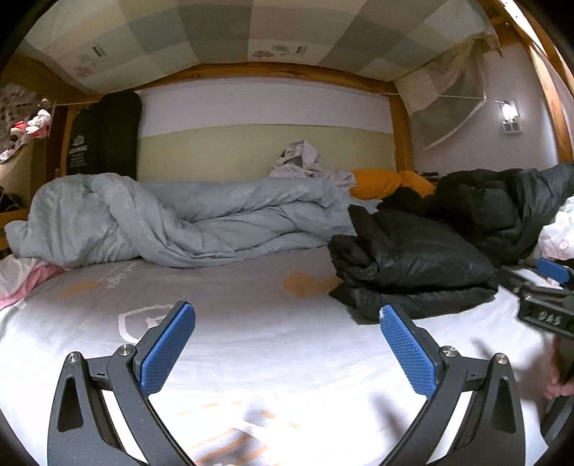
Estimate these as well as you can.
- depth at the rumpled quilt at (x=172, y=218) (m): 0.55
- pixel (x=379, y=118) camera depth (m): 1.10
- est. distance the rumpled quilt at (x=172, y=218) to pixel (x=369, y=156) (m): 1.06
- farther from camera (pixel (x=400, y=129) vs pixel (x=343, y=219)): pixel (x=400, y=129)
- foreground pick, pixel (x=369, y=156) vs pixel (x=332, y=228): pixel (x=332, y=228)
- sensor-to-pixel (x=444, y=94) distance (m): 0.66
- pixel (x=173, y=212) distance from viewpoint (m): 0.57
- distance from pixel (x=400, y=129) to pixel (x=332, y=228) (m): 0.91
